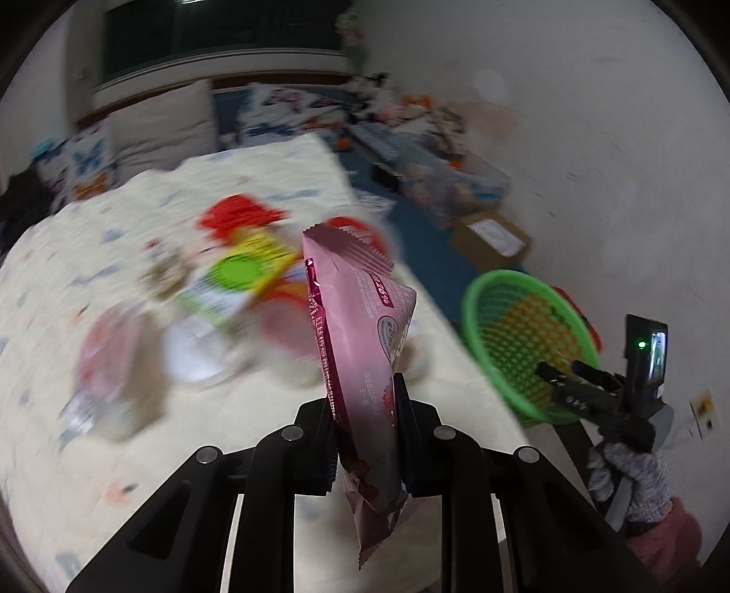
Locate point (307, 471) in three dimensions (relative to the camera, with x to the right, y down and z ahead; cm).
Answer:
(-1.5, 4.3, 6.5)

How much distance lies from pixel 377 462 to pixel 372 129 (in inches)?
61.81

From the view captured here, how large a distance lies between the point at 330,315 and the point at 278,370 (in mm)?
158

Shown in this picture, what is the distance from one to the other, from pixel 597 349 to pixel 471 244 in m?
0.531

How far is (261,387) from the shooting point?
8.28 inches

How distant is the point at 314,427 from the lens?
81 mm

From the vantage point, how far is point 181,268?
0.252 meters

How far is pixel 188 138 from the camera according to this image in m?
1.010

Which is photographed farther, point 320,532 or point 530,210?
point 530,210

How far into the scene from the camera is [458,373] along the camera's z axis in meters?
0.251

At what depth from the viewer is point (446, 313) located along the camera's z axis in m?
0.720

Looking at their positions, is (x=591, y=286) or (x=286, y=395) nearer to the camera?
(x=286, y=395)

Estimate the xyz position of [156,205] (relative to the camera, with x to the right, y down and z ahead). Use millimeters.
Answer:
(-338, -170, 342)

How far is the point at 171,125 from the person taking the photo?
3.027ft

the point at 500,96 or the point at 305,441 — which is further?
the point at 500,96

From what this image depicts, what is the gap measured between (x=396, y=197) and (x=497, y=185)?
412 mm

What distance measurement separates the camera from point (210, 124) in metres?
1.052

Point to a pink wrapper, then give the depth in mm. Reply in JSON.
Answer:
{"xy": [360, 347], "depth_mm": 86}
